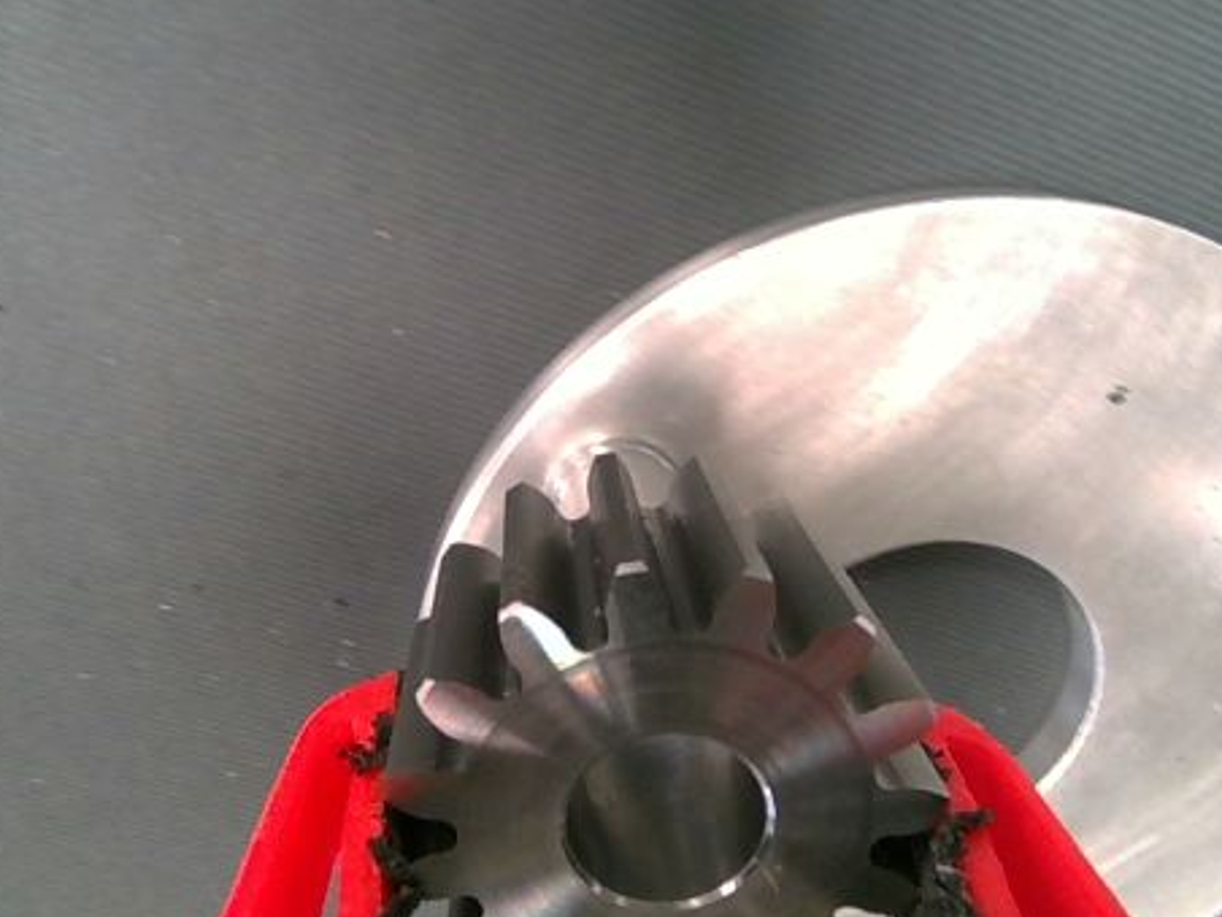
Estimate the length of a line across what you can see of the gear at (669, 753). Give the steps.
Real span ≈ 4.1 cm
Endpoints: (410, 694), (937, 814)
Span in pixels = √((937 - 410)² + (814 - 694)²) = 540 px
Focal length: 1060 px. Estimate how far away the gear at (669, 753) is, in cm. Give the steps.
Depth = focal length × real span / span in pixels = 1060 × 4.1 / 540 = 8.0 cm
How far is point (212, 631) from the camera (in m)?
0.141
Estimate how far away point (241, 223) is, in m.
0.121
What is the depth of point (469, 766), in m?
0.077
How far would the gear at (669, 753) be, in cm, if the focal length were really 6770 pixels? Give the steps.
Depth = focal length × real span / span in pixels = 6770 × 4.1 / 540 = 51.4 cm
